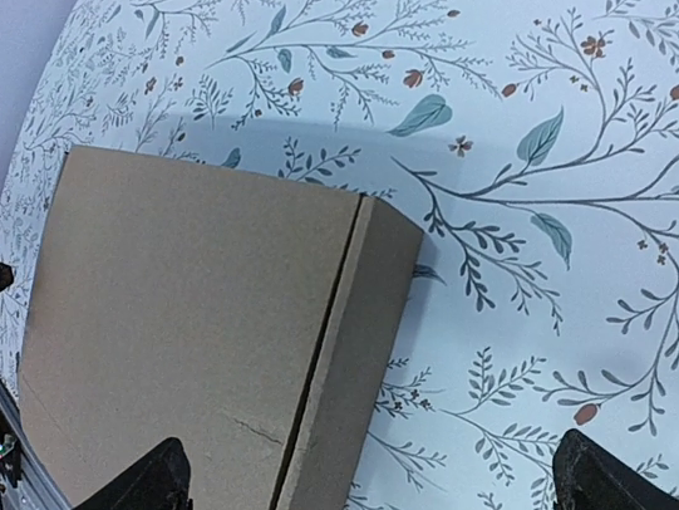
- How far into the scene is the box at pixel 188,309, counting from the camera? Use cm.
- 17.6 cm
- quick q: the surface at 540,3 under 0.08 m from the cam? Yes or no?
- no
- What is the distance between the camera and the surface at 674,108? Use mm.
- 145 mm
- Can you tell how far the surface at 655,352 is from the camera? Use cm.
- 13.8 cm
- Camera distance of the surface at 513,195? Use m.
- 0.178 m
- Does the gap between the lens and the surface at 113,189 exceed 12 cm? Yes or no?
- yes
